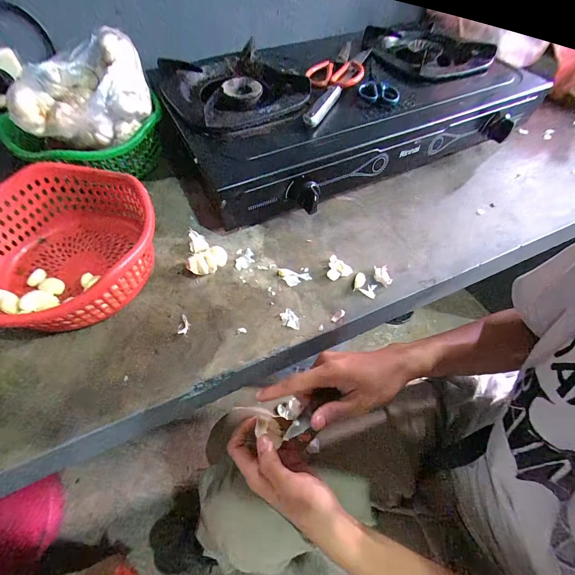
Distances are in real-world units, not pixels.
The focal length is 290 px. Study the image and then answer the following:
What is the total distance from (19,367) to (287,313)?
306 mm

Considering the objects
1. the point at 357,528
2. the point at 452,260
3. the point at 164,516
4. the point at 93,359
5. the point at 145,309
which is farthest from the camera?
the point at 164,516

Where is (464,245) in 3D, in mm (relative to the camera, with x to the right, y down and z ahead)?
(270, -64, 440)

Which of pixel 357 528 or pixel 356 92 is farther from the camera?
pixel 356 92

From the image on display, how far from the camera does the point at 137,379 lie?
12.63 inches

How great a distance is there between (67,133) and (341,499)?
0.61m

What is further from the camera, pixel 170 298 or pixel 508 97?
pixel 508 97

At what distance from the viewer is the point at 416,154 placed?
1.584 feet

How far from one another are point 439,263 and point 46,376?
1.696ft

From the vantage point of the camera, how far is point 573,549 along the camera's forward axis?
24.4 centimetres

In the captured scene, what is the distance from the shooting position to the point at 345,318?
370mm

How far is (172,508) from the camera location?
0.87m

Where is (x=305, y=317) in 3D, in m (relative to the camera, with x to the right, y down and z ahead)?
(0.024, 0.038, 0.370)

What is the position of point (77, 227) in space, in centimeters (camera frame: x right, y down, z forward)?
(-30.5, -8.7, 41.8)

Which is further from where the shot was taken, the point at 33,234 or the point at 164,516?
the point at 164,516

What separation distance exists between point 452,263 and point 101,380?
0.48 meters

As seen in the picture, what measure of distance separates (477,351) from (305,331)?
0.22 metres

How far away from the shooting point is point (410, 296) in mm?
397

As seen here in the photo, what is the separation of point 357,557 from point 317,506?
0.211 feet

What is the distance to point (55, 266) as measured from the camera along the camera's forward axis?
387 mm

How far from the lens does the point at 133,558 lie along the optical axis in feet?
2.64

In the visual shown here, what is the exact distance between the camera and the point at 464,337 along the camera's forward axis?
0.38m

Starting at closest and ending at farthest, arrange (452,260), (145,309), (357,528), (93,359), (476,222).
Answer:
(357,528), (93,359), (145,309), (452,260), (476,222)
